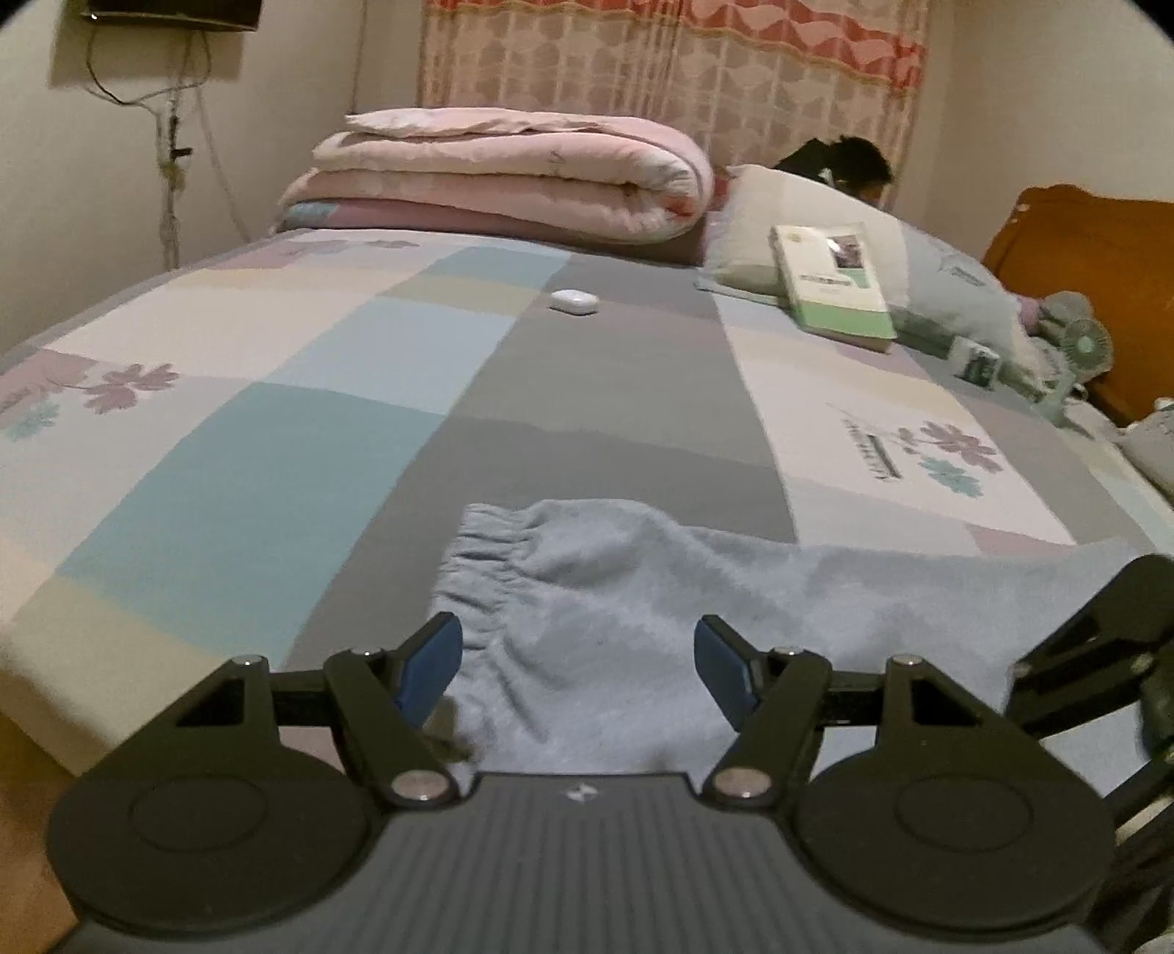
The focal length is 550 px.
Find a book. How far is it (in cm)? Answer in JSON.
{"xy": [837, 283], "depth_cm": 76.2}
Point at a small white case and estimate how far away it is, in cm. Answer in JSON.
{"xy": [574, 299], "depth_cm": 59.9}
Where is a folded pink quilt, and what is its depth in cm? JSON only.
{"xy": [507, 177], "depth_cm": 91.2}
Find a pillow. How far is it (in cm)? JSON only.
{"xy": [808, 221], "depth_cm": 81.4}
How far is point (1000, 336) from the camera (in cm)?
74.7
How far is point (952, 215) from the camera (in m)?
1.878
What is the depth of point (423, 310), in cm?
55.0
